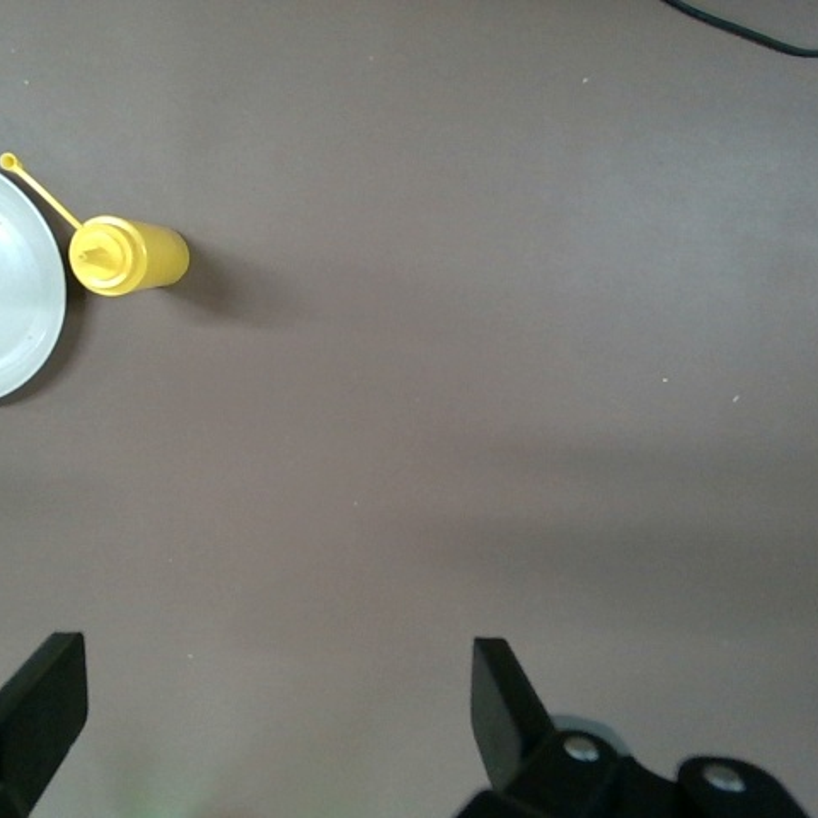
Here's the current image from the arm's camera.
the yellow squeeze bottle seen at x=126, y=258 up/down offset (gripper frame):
Up: 12.4 centimeters
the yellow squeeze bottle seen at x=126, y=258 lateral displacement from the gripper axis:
Left: 10.7 centimeters
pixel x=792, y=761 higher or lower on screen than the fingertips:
Lower
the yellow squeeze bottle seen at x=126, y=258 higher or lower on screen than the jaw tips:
Higher
